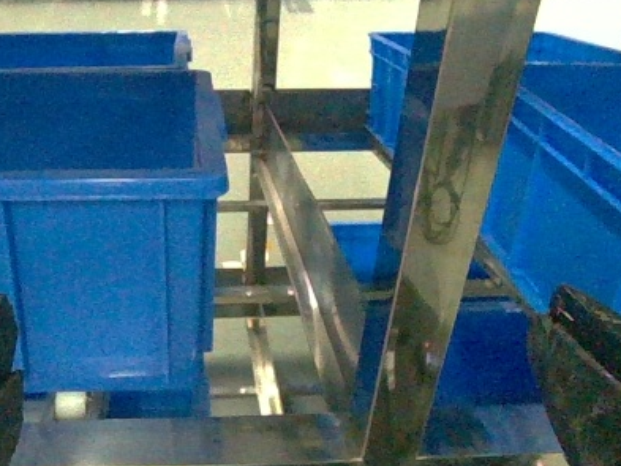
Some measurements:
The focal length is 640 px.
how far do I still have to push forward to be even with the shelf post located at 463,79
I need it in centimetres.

18.7 centimetres

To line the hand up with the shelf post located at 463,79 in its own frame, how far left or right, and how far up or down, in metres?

right: 0.097 metres, then down: 0.044 metres

